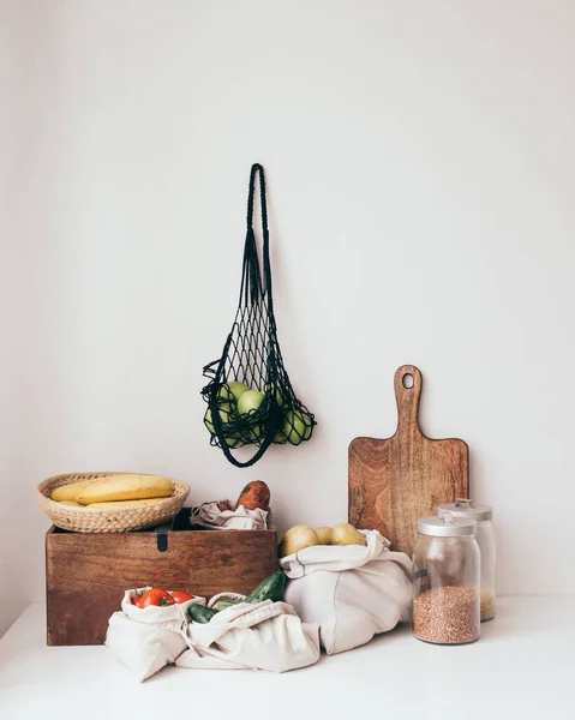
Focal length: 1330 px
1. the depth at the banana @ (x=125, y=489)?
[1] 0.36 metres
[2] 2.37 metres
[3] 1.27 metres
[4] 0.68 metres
[2] 2.37 metres
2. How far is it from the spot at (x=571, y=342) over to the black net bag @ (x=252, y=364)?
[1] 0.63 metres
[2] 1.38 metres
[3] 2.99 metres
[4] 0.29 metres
[1] 0.63 metres
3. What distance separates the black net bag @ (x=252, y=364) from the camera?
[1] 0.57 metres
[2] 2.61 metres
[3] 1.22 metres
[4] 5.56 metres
[2] 2.61 metres
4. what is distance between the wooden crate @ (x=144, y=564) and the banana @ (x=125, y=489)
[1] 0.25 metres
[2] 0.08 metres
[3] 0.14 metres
[3] 0.14 metres
